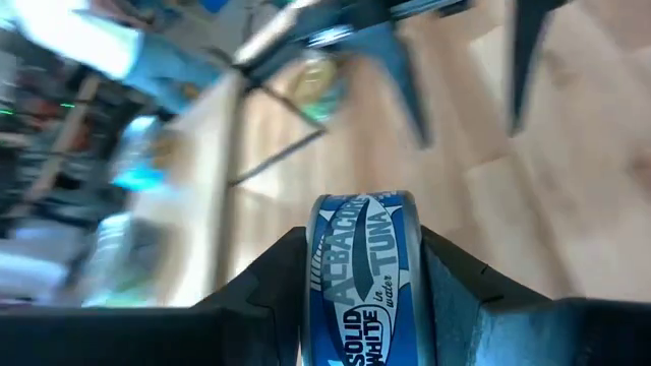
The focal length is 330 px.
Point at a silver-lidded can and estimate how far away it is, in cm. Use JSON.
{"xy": [367, 320], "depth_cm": 7.6}
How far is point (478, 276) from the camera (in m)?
0.07
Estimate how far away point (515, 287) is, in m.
0.07
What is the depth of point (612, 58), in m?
0.25
